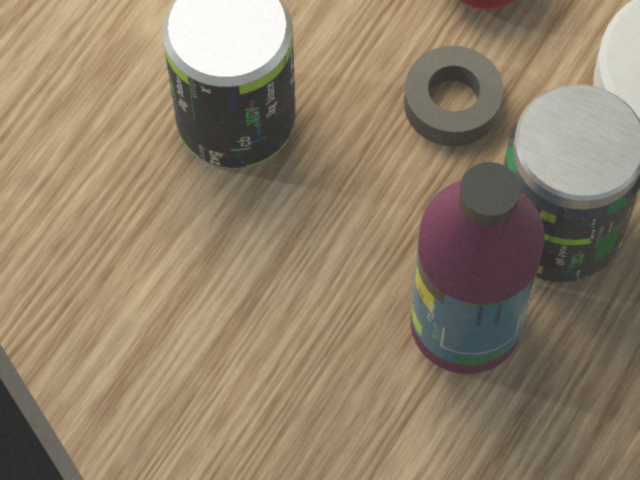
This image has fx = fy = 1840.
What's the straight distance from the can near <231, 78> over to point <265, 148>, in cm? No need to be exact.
9
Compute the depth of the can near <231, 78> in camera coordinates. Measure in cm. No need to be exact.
102
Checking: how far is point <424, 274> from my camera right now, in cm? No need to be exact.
98
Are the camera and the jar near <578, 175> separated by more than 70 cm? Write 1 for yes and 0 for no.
1
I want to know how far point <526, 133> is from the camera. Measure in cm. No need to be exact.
101
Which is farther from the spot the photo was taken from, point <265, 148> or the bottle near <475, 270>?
point <265, 148>
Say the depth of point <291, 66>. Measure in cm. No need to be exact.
106
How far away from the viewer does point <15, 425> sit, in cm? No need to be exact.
94
